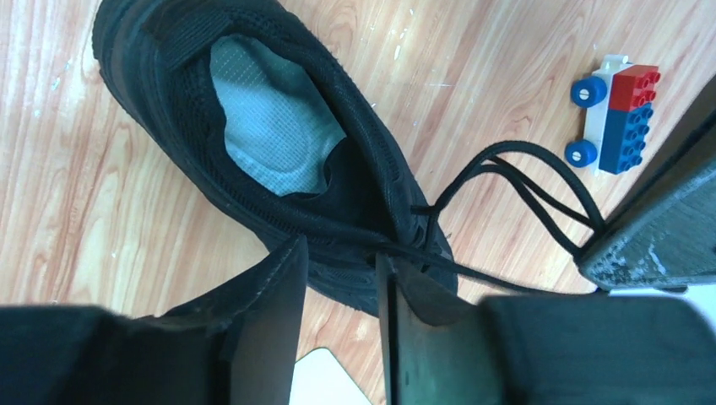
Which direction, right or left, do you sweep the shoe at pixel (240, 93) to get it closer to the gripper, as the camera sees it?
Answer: right
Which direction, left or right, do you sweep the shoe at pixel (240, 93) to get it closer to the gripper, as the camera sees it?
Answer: right
